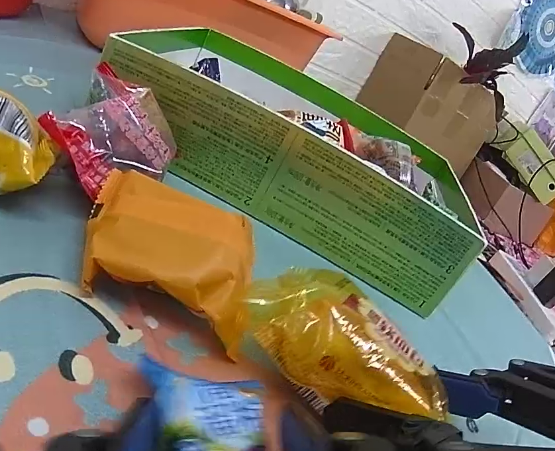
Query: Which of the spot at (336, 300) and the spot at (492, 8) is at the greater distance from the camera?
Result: the spot at (492, 8)
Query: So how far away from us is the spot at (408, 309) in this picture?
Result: 321 millimetres
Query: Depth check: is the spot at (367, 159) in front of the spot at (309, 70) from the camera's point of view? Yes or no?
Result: yes
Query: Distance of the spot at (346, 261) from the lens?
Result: 318 millimetres
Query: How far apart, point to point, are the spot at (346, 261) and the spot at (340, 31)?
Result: 678 millimetres
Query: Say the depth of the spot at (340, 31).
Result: 869 millimetres
